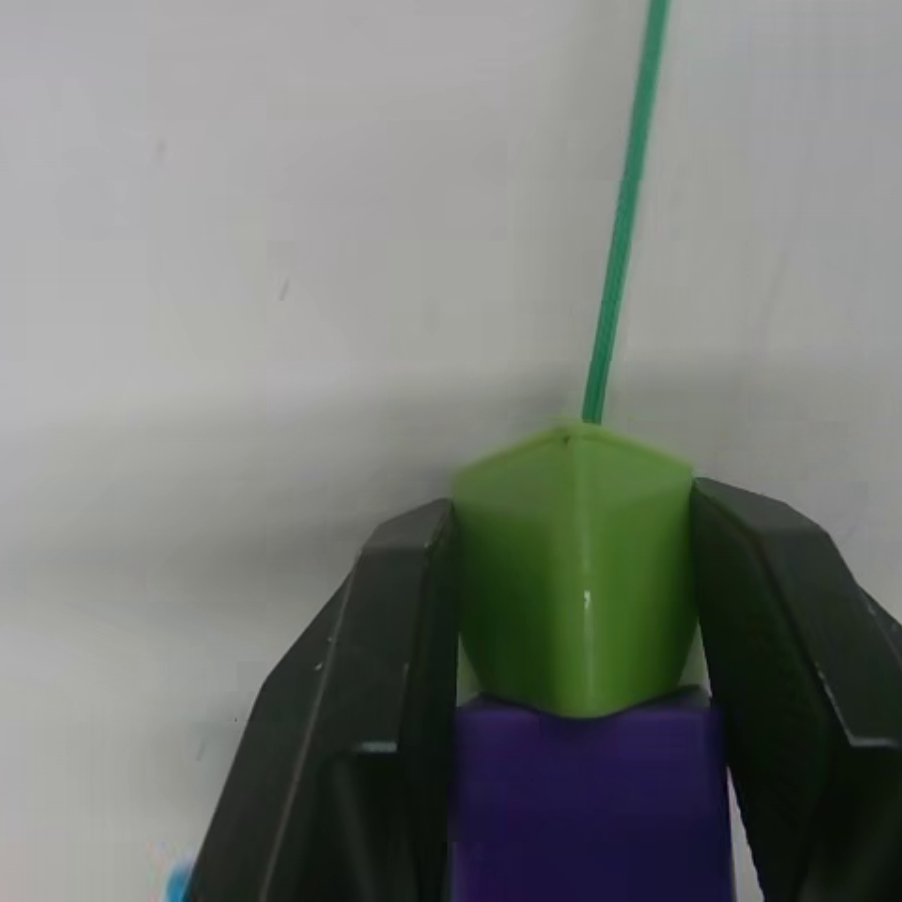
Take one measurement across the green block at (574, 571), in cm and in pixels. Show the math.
True size: about 3.1 cm
Edge pixels: (572, 425), (576, 716)
Size in pixels = sqrt((576 - 572)^2 + (716 - 425)^2) = 291 px
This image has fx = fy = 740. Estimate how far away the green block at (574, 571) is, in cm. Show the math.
Distance from the camera = focal length * true size / size in pixels = 740 * 3.1 / 291 = 7.9 cm
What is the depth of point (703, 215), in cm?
10.4
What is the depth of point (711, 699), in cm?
8.2
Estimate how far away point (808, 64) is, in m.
0.103
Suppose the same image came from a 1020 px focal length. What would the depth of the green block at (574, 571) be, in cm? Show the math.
Distance from the camera = focal length * true size / size in pixels = 1020 * 3.1 / 291 = 10.9 cm
